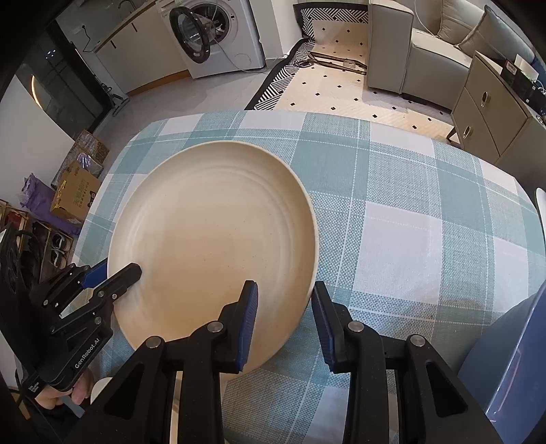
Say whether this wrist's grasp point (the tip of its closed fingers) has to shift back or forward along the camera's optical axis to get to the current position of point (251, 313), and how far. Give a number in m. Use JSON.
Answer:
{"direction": "back", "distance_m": 0.030}

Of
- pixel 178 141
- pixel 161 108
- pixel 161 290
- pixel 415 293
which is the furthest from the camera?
pixel 161 108

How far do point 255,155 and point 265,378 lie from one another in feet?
0.573

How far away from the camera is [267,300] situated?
0.143 m

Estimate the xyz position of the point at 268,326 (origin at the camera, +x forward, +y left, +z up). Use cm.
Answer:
(13.4, 1.0, -6.1)

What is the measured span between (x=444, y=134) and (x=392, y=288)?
102.5cm

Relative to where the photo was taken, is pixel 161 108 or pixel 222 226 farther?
pixel 161 108

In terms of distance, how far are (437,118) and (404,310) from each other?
1.128 meters

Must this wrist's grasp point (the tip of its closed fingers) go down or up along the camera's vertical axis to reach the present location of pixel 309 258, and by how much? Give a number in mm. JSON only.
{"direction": "up", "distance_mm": 22}

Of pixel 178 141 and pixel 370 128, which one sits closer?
pixel 370 128

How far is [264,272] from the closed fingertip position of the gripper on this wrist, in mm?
28

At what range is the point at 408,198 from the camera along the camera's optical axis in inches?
6.28

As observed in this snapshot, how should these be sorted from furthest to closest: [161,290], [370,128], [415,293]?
1. [370,128]
2. [161,290]
3. [415,293]

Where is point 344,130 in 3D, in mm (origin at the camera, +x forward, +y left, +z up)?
(195, -66, 112)

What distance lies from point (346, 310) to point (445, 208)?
148 millimetres

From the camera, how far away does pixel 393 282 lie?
5.54 inches

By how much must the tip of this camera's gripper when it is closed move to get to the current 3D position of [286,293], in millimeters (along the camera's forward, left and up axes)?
(9, -2, -3)

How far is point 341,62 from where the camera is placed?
97.3cm

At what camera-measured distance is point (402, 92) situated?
0.754 metres

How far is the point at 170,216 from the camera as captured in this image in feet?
0.591

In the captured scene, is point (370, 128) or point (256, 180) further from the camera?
point (370, 128)

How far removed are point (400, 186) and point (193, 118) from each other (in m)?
0.282

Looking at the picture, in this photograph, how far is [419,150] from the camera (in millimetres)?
173

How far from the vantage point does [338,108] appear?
2.677ft

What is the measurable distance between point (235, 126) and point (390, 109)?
0.928 m

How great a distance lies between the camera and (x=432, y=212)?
0.497 feet

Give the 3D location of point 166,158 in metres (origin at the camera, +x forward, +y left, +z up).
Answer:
(0.232, 0.153, 0.103)
